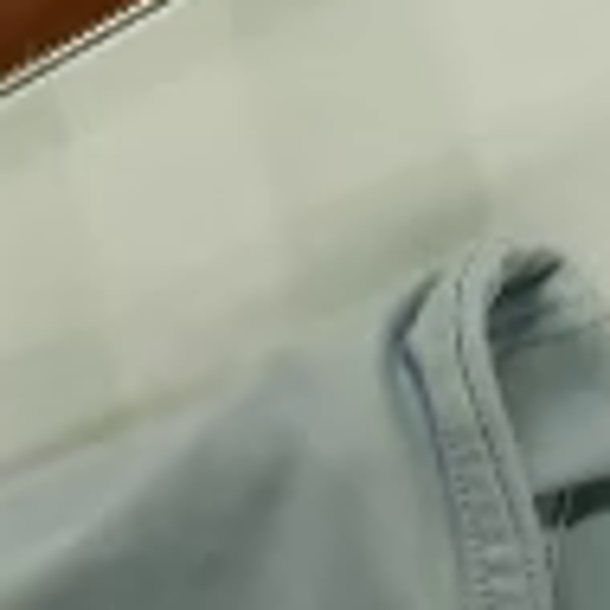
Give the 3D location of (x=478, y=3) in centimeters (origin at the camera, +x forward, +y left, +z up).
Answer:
(26.8, -3.0, 5.2)

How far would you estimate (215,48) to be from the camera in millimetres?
289

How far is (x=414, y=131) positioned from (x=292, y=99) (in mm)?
26

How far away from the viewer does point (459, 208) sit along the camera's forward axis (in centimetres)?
25.8

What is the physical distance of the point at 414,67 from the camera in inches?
10.58

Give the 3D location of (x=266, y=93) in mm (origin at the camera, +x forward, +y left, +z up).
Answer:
(280, 7, 38)

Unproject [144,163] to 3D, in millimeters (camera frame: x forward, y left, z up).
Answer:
(287, 31, 26)

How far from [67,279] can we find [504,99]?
0.293ft

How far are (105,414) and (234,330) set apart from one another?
30 mm

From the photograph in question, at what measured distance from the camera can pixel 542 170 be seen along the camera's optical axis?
0.25 metres

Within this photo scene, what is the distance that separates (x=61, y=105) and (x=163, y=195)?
38 mm

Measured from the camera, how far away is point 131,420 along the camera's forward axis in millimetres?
275

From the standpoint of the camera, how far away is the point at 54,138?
0.984 feet

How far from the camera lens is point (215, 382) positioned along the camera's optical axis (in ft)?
0.88

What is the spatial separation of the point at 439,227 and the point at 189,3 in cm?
7.7

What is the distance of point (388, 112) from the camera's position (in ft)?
0.88

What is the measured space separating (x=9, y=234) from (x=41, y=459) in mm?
46

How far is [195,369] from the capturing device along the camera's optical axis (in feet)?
0.89
